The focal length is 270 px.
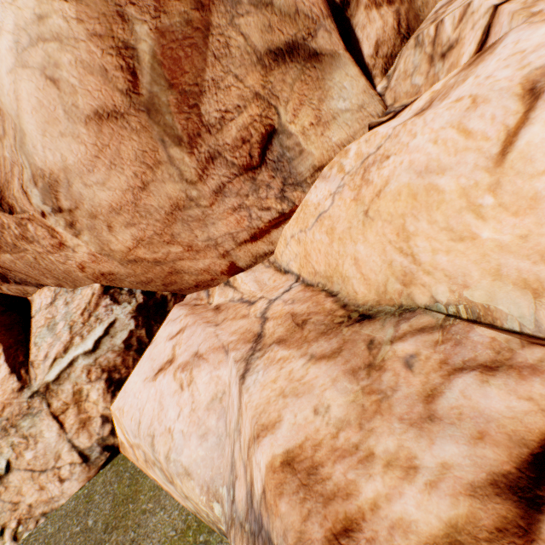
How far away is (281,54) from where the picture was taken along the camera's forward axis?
5906 mm

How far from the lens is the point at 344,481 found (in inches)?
81.4

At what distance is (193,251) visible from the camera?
6.62m

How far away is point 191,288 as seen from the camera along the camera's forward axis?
307 inches

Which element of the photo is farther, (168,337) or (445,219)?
(168,337)

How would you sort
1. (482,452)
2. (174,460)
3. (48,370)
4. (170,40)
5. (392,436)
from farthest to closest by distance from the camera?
(48,370) → (170,40) → (174,460) → (392,436) → (482,452)

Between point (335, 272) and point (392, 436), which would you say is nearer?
point (392, 436)

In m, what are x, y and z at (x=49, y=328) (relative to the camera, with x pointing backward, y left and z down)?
(-6.80, 5.56, 1.39)

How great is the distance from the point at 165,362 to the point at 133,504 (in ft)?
9.36

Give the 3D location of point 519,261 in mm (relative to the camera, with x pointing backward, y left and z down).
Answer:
(-2734, -2482, -107)

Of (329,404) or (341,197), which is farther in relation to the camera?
(341,197)

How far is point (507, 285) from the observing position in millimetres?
2793

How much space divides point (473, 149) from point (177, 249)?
225 inches

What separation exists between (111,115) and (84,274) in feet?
12.9

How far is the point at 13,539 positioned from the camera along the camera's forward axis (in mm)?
5836

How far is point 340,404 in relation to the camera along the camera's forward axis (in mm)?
2717

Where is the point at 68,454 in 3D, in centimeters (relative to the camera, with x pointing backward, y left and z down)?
(-629, 470, 419)

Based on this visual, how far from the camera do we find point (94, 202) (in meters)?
5.46

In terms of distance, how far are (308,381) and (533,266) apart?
257cm

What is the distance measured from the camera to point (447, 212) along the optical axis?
3.35 metres

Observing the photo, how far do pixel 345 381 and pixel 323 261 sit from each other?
276 centimetres

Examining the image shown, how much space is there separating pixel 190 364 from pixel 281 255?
10.7ft

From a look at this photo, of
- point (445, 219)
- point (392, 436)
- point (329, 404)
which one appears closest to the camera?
point (392, 436)
